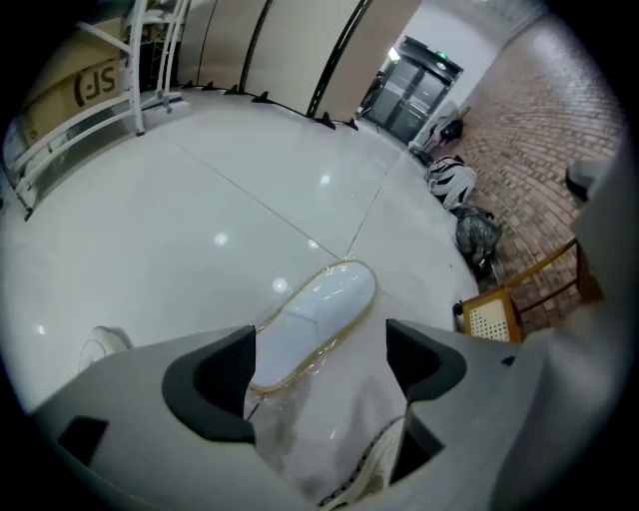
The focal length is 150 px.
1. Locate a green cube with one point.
Can't see any green cube
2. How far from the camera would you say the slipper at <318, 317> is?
Around 220 mm
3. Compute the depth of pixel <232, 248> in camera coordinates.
Around 236 mm
